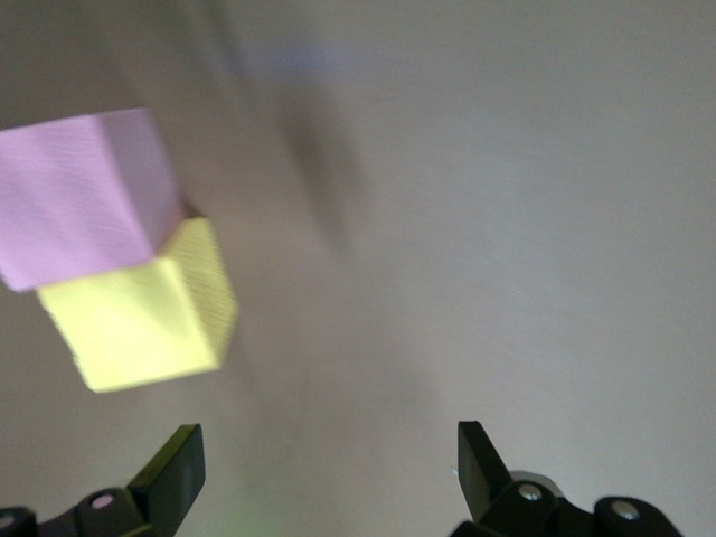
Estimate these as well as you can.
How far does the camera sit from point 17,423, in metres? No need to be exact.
That's 0.29 m.
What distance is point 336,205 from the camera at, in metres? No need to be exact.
About 0.23 m from the camera.
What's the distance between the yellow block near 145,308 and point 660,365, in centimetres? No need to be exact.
~31 cm
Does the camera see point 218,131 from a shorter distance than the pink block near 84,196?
No.
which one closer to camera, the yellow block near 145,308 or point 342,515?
I'd say the yellow block near 145,308.
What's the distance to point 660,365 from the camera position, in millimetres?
I'd estimate 286 mm.
